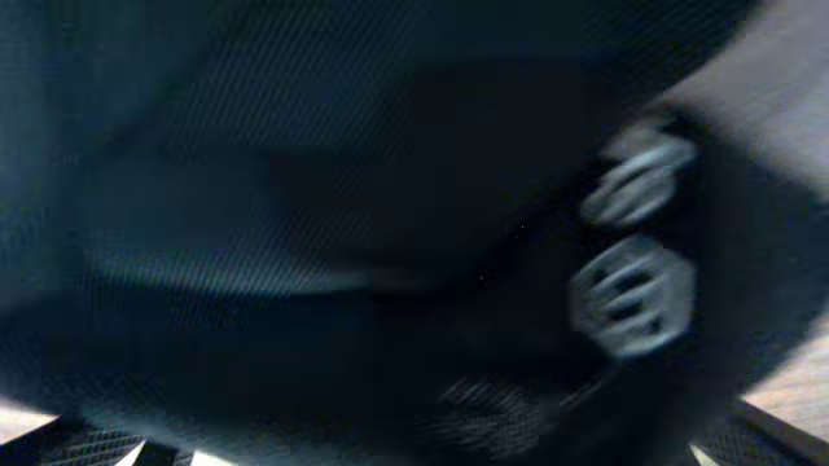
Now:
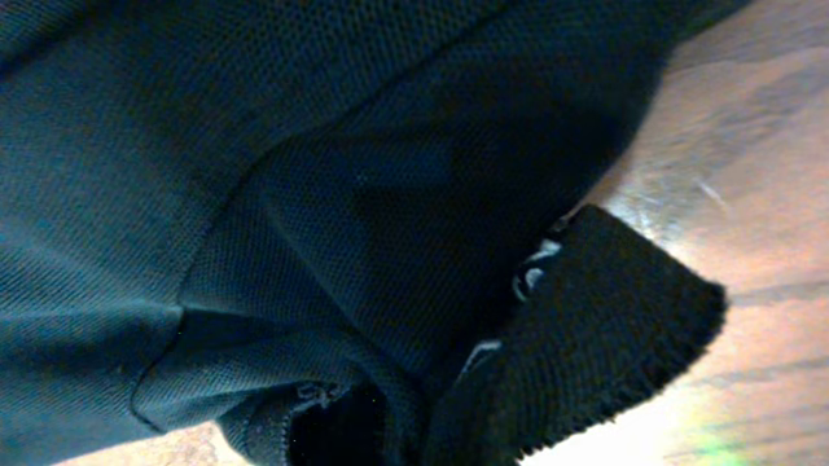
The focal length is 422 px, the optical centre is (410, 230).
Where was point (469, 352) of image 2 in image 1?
moved
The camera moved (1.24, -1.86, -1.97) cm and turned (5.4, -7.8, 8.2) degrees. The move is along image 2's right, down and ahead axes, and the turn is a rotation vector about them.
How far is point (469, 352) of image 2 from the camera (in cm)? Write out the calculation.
Match in image 1: it moved, so can't triangulate
Depth by eye ≈ 7.9 cm
